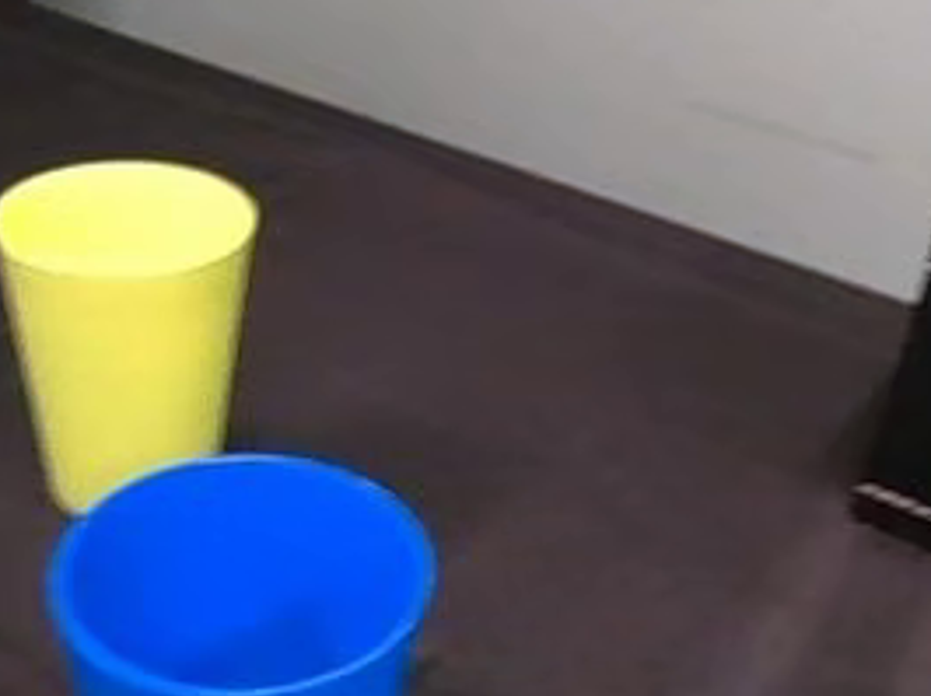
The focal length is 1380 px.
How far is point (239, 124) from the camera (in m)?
0.613
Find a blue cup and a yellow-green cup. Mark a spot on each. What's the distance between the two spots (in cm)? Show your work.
Blue cup: at (243, 659), depth ≈ 28.3 cm
Yellow-green cup: at (124, 323), depth ≈ 32.7 cm
Offset in the image plane ≈ 7.9 cm
Depth offset = 32.7 - 28.3 = 4.4 cm
Straight-line distance = √(offset in the image plane² + depth offset²) = √(7.9² + 4.4²) = 9.0 cm
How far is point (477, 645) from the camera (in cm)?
34.4
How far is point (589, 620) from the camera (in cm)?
35.6
